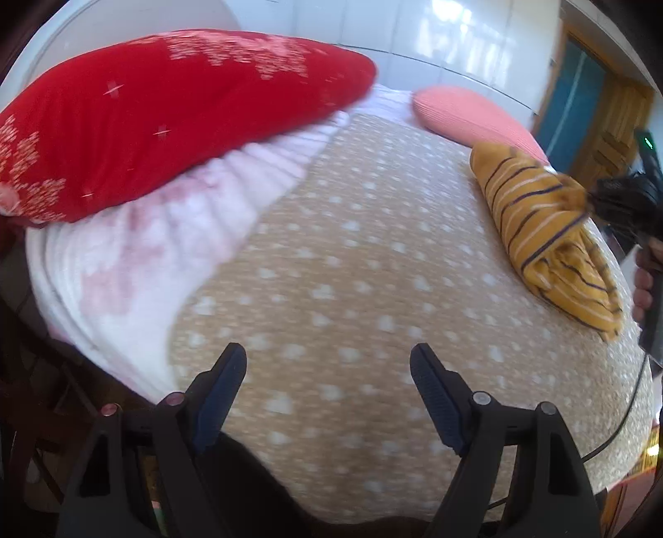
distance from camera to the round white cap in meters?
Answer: Round white cap not found
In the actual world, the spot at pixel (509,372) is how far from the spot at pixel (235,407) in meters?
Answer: 0.235 metres
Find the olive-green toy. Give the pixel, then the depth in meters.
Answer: No olive-green toy in view
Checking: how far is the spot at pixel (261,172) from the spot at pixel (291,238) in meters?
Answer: 0.145 metres
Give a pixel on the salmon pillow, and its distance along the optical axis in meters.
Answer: (468,116), 0.468 metres
